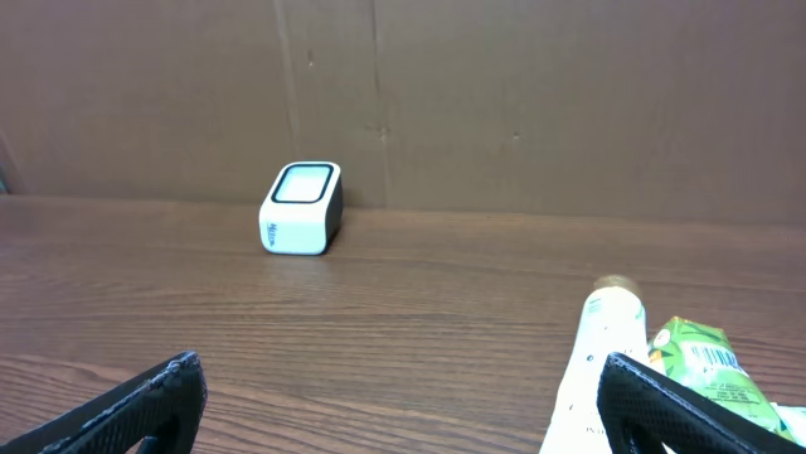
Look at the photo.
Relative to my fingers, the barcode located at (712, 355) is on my right.
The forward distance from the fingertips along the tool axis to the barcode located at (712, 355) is 0.138 metres.
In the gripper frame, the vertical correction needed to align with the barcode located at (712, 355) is 0.118 metres down.
